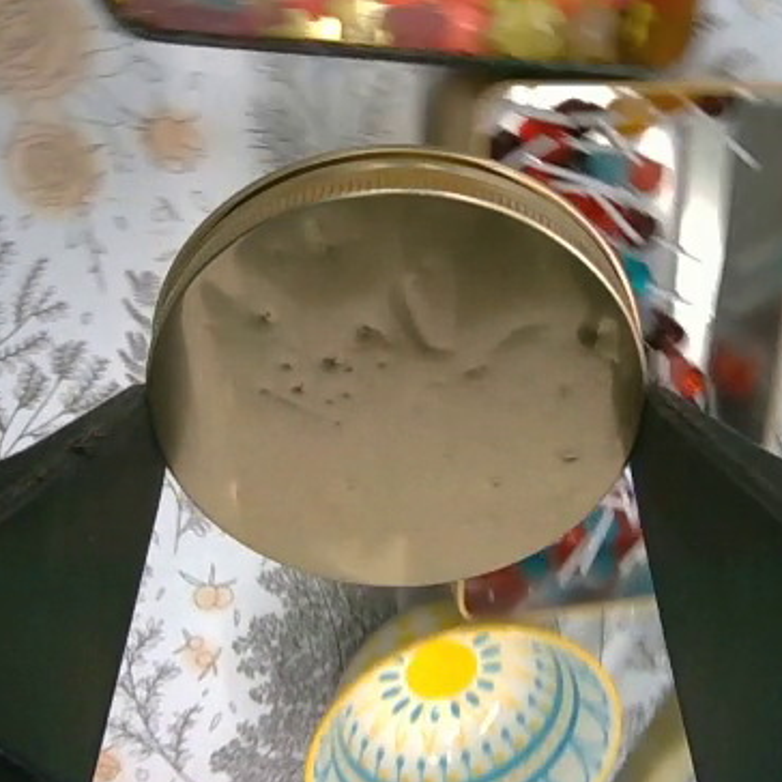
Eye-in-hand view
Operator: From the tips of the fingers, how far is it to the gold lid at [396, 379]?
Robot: About 1.7 centimeters.
